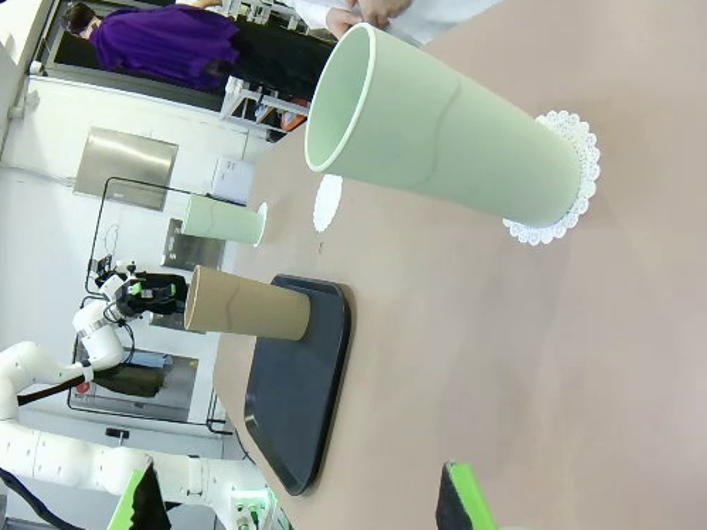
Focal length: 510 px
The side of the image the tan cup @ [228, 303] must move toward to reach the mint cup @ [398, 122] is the right.
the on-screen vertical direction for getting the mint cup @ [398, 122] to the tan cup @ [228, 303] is down
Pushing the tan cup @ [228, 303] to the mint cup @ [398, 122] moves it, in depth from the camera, closer
